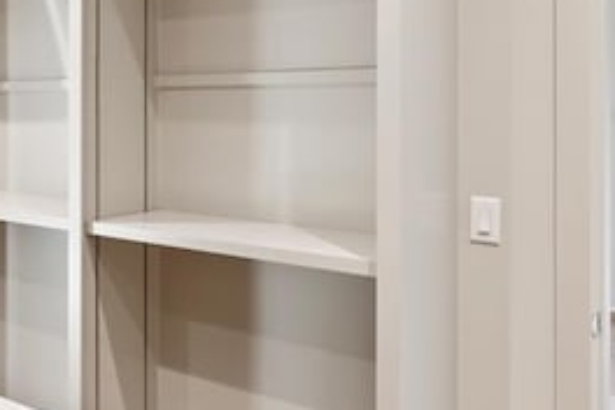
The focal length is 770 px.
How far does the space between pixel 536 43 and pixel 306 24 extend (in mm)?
582

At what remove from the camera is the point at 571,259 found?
1.98m

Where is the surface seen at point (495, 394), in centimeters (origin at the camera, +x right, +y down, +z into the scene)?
(43, 45, 209)

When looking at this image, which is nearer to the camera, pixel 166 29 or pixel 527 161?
pixel 527 161

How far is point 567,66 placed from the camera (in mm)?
1926

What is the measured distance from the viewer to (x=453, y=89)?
6.65ft

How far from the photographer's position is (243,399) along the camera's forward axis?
7.86ft

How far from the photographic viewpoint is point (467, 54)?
202cm

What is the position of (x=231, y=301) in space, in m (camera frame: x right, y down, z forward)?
(-0.23, 0.29, 2.38)

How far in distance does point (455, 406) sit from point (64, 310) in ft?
4.44

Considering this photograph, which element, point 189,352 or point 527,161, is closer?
point 527,161

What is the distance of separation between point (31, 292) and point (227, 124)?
1.08m

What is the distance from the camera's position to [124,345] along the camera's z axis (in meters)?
2.37

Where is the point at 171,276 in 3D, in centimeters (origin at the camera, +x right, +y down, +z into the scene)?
(-44, 23, 248)

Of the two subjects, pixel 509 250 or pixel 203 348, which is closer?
pixel 509 250

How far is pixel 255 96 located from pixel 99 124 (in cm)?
47

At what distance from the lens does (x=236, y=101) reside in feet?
7.53

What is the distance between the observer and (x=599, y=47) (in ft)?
6.24

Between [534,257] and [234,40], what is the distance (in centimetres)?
98

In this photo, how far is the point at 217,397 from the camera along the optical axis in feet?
8.00

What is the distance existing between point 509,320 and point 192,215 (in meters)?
0.90
